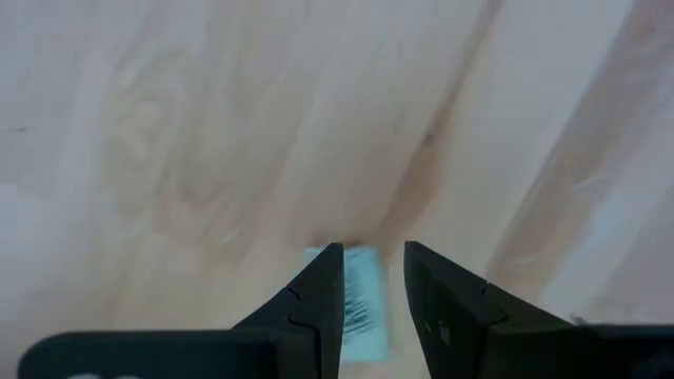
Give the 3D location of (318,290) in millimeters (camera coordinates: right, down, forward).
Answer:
(-5, 21, 73)

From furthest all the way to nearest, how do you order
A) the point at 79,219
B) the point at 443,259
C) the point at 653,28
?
the point at 79,219 > the point at 653,28 > the point at 443,259

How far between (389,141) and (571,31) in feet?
0.262

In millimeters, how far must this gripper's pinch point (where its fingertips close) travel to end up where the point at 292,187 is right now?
53

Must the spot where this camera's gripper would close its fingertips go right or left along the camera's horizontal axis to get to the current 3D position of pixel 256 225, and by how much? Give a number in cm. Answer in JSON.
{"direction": "left", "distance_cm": 4.7}

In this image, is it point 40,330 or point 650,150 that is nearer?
point 650,150

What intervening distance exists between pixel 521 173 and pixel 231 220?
0.413ft

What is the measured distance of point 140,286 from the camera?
0.533 ft

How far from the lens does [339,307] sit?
8.3 centimetres

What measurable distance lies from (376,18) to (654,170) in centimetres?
12.6

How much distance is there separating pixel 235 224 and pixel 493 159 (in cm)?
11.4

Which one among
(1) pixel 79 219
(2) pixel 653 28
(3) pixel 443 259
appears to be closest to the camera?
(3) pixel 443 259

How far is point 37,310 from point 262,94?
0.520 feet

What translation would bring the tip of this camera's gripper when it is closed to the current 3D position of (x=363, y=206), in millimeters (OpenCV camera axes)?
(0, -13, 37)

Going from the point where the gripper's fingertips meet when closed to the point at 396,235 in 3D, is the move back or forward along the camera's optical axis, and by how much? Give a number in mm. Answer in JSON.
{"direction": "forward", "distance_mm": 38}

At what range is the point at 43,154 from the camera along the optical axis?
0.507 ft

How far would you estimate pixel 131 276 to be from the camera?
0.531 ft

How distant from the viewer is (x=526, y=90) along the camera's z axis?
0.437 ft

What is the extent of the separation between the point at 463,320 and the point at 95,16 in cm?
17.8

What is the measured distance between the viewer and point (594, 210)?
13.9 cm

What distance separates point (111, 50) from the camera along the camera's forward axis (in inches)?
5.65

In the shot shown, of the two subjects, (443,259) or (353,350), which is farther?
(353,350)

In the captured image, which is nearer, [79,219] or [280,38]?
[280,38]

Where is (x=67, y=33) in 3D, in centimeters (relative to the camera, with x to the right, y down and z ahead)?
(-11.6, -6.8, 14.4)

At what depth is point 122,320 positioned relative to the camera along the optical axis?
16.7cm

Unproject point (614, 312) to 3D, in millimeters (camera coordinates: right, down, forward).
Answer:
(119, 52, 146)

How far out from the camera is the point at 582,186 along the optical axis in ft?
0.452
